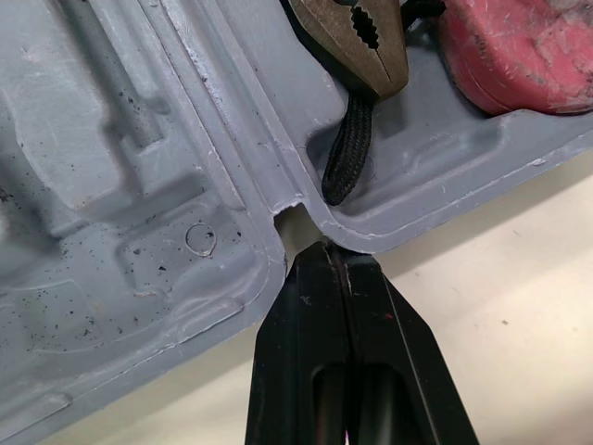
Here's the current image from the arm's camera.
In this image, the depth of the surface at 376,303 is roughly 68 millimetres.
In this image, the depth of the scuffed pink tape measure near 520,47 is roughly 83 millimetres.
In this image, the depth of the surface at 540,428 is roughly 109 millimetres.
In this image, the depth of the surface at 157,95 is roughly 83 millimetres.
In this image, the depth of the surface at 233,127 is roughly 79 millimetres.
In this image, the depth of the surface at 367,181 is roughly 100 millimetres.
